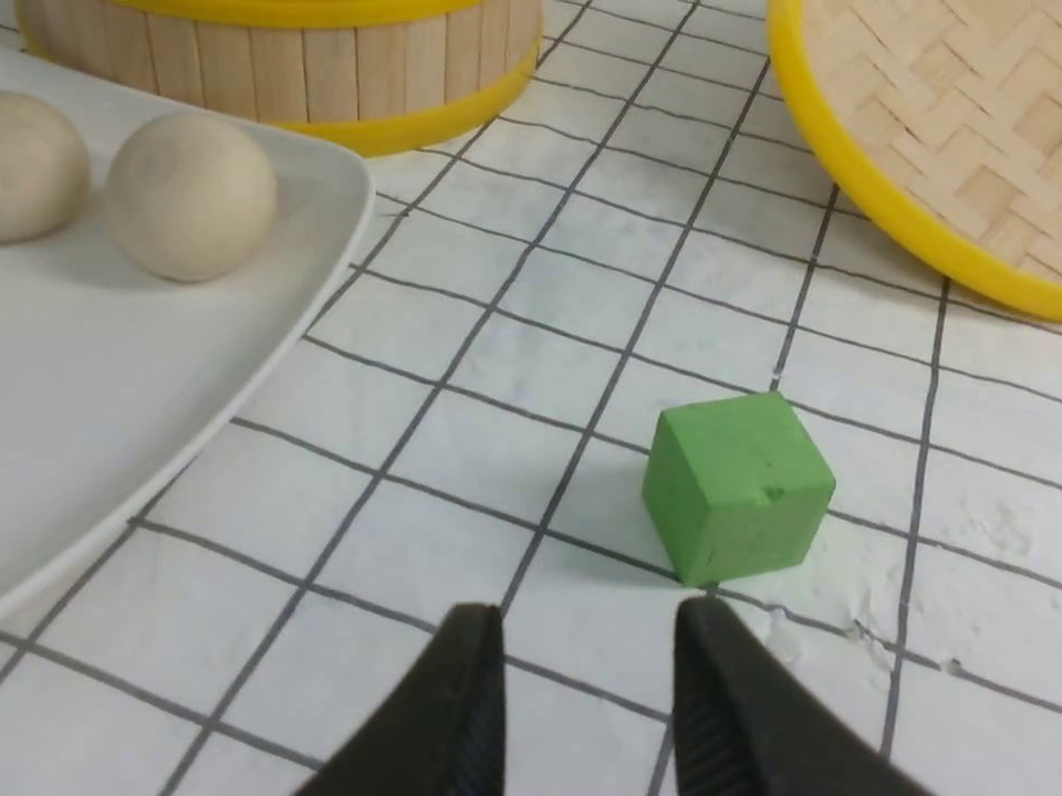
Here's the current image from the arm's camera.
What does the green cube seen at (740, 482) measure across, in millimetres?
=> Something like 50 millimetres.
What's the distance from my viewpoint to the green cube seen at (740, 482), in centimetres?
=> Roughly 24.2 centimetres from the viewpoint.
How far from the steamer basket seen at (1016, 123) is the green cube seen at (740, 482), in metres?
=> Around 0.258 metres, point to point.
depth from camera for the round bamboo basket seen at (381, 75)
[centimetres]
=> I'd say 37.0 centimetres.
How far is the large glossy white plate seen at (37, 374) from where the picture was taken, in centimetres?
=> Depth: 28.7 centimetres.
